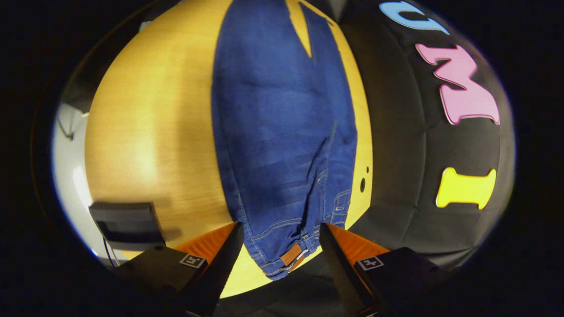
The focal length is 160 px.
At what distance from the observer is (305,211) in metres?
0.223

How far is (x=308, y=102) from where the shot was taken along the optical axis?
0.813 ft

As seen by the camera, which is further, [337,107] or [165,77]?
[337,107]

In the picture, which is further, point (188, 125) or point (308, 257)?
point (308, 257)

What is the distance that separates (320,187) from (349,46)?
73.5 centimetres

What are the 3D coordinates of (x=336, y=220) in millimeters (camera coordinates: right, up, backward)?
(127, -166, -323)

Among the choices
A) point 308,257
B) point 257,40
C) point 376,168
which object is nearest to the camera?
point 257,40

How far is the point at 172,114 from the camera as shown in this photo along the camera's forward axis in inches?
4.70

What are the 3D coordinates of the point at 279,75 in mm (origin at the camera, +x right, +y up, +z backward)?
(-4, 145, -210)

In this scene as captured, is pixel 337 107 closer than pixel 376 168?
Yes

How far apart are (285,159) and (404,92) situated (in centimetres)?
54.7

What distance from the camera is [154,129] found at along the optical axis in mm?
108

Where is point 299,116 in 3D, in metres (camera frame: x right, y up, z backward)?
(0.027, 0.073, -0.232)

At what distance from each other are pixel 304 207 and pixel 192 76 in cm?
24.7

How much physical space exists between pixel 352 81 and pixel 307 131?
1.311 feet

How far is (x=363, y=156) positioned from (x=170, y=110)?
0.532 metres

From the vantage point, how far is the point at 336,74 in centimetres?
36.4

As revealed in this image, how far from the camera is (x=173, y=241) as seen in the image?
0.109 meters

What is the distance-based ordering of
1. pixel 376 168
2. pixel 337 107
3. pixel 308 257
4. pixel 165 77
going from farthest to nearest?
pixel 376 168, pixel 337 107, pixel 308 257, pixel 165 77

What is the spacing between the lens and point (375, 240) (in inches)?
20.81

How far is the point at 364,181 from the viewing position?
49.3 centimetres

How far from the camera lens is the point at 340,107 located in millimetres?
349

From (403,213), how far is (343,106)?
1.692 ft
